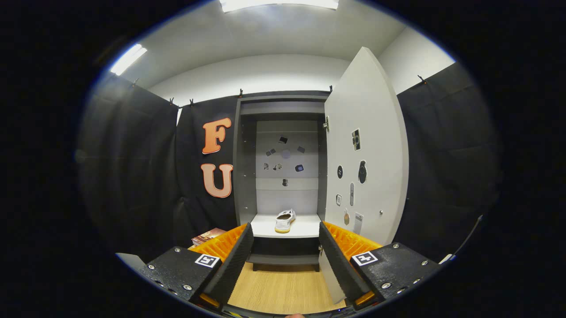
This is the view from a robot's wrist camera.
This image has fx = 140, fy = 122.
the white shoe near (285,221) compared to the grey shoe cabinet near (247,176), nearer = The white shoe.
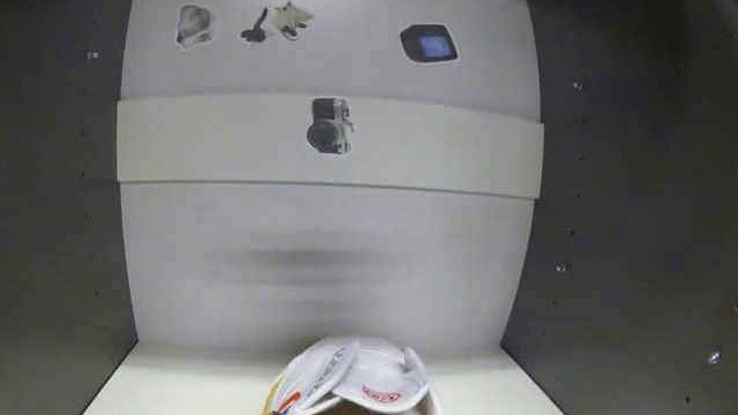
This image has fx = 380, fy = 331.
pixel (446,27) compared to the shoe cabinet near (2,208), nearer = The shoe cabinet near (2,208).
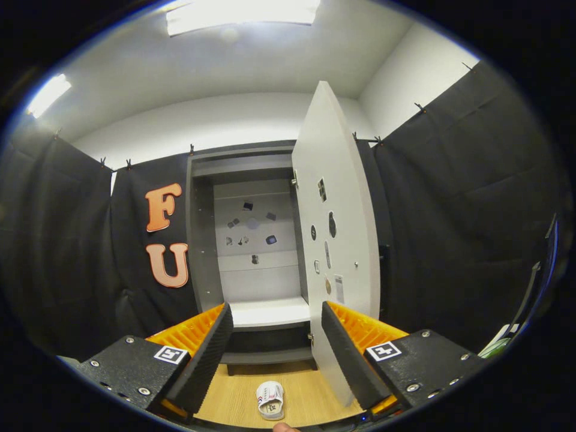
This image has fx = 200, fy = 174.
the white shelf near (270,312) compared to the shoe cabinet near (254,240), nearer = The white shelf.
